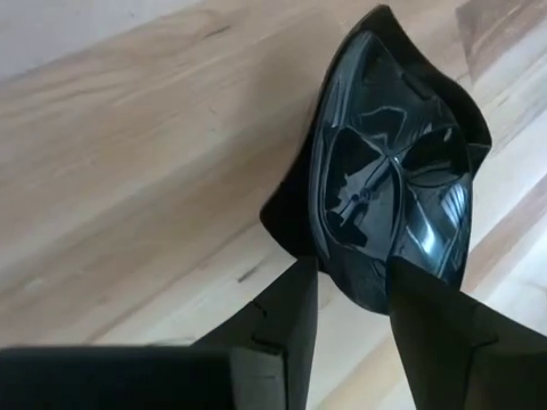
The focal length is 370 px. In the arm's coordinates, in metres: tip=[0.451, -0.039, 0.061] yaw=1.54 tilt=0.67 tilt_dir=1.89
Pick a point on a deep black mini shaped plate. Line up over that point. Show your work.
Deep black mini shaped plate: pixel (368, 204)
Going straight down, the gripper lands at: (334, 262)
Offset right in the image: about 0.011 m
Offset up in the image: about 0.018 m
Image right, in the arm's axes = (cos(yaw), sin(yaw)) = (cos(1.54), sin(1.54)) = (0.031, 1.000)
Image up, in the arm's axes = (-sin(yaw), cos(yaw)) = (-1.000, 0.031)
Move = offset right * image right + offset up * image up = 0.011 * (0.031, 1.000) + 0.018 * (-1.000, 0.031) = (-0.018, 0.012) m
New position = tip + move = (0.451, -0.039) + (-0.018, 0.012) = (0.433, -0.027) m
Distance to move = sqrt((-0.018)^2 + 0.012^2) = 0.022 m
Lined up before moving (within 0.02 m)? 0.022 >= 0.02, so no
